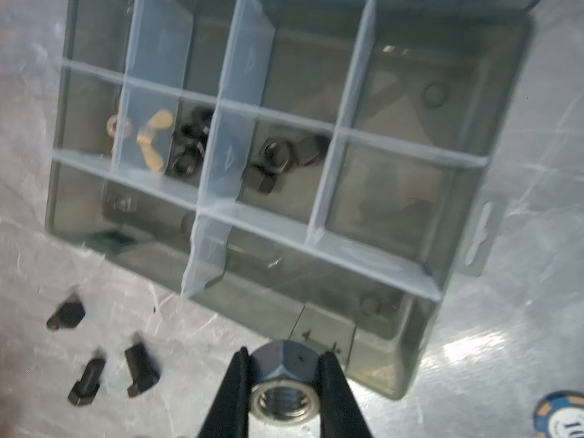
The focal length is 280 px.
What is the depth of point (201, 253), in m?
0.196
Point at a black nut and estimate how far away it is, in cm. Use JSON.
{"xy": [259, 179], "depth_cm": 19.9}
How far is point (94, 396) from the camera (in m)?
0.294
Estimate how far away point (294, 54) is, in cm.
20.8
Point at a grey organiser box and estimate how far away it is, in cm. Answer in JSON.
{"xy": [354, 221], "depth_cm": 20.4}
